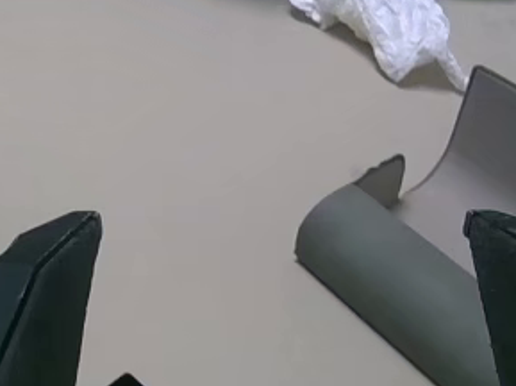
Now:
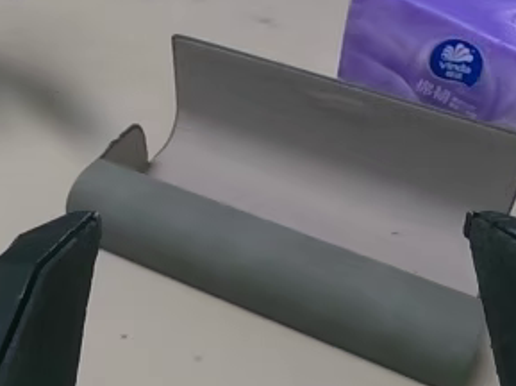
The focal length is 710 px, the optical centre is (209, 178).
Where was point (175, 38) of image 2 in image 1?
[477, 69]
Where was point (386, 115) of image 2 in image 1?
out of view
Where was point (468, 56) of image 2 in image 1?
out of view
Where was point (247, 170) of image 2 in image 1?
hidden
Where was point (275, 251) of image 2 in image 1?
out of view
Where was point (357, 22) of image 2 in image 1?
out of view
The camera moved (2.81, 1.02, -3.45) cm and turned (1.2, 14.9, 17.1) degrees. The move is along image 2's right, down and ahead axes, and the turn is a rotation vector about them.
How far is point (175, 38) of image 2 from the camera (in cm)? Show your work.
Match in image 1: (477, 69)
Lens distortion: small
Without the rotation = (477, 69) rotated by (-1.2, -14.9, -17.1) degrees = (245, 46)
Parallax in x = 245 - 175 = 70 px
Pixels from centre = 245 - 209 = 36 px
Depth = (focal length * move right - pixels from centre * move ahead) / parallax = (710 * 2.81 - 36 * (-3.45)) / 70 = (1995.1 - (-124.2)) / 70 = 2119.3 / 70 = 30.3 cm
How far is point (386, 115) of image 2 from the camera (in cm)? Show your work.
Match in image 1: out of view, so can't triangulate
Depth ~ 27.9 cm
